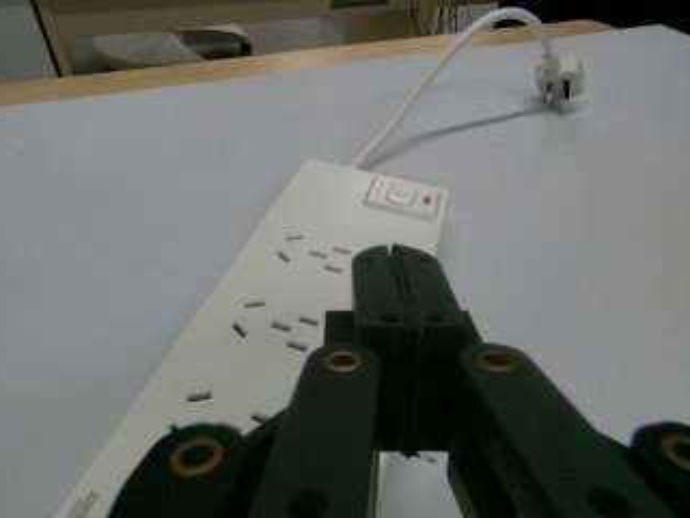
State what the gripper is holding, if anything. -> nothing, its jaws are closed
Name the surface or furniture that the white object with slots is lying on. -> a table
how far the plug seen at column 561, row 78 from the power strip seen at column 318, row 268
Report lengths in cm. Tell me briefly. -> Close to 30.0 cm.
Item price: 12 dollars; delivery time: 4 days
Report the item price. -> 12 dollars
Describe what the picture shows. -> A dark gripper with closed jaws is above a white power strip on a pale tabletop, with the strip's cord curving back to its plug near the far edge.
For this image, determine the depth of the power strip seen at column 318, row 268. Report lengths in cm. Tell me briefly. -> Roughly 20.7 cm from the viewpoint.
For this image, determine the depth of the switch seen at column 404, row 197. Report lengths in cm. Tell me briefly. -> I'd say 24.7 cm.
